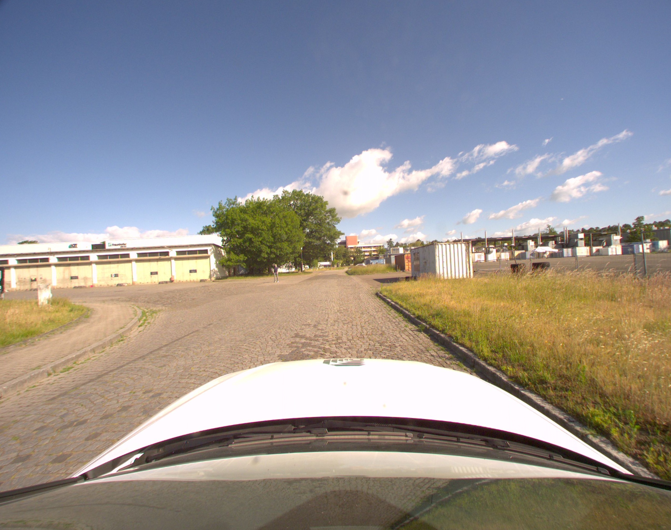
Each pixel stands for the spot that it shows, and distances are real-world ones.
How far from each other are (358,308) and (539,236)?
87755mm

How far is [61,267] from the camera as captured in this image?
1509 inches

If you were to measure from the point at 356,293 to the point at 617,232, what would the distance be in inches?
4018

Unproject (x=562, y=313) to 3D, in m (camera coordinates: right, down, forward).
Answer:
(3.96, 0.88, 4.48)

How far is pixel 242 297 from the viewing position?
13.7 m

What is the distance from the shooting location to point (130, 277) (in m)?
38.4

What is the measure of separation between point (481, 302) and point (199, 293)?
18.0 metres

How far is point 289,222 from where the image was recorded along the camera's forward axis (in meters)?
39.1

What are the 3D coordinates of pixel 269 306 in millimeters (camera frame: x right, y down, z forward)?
(-2881, 1717, 10172)

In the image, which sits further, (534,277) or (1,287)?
(1,287)

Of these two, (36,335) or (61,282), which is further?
(61,282)

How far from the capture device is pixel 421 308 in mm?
7171

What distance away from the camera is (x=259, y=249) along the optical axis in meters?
42.6

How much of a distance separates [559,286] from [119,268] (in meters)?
50.8

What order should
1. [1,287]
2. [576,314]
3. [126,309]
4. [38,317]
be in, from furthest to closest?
1. [1,287]
2. [126,309]
3. [38,317]
4. [576,314]

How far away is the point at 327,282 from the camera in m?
22.1

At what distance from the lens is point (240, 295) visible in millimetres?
14725

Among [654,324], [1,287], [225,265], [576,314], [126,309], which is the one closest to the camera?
[654,324]

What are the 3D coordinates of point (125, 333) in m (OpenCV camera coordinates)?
(-5.98, 1.92, 6.99)

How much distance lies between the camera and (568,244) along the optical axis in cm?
7425

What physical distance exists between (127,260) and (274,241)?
22.5 metres

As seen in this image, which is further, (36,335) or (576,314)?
(36,335)

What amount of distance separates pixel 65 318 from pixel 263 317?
6.65m
